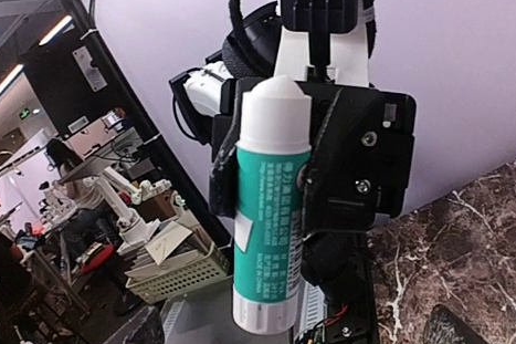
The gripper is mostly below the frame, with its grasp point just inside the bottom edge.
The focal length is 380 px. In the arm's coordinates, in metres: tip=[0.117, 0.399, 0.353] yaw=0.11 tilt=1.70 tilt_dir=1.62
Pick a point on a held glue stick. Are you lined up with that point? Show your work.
Held glue stick: at (270, 212)
Where the gripper would land if lowered straight down: below the picture
Error right in the picture: about 0.005 m
Error up in the picture: about 0.025 m
Picture right, in the arm's axes = (cos(yaw), sin(yaw)) = (cos(0.11), sin(0.11)) = (0.994, 0.110)
Picture up, in the arm's axes = (-sin(yaw), cos(yaw)) = (-0.110, 0.994)
Move = error right * picture right + error up * picture up = 0.005 * (0.994, 0.110) + 0.025 * (-0.110, 0.994) = (0.002, 0.025) m
Target = tip + move = (0.117, 0.399) + (0.002, 0.025) = (0.119, 0.424) m
Distance to move = sqrt(0.002^2 + 0.025^2) = 0.025 m
Lined up (within 0.02 m)? 0.025 >= 0.02, so no
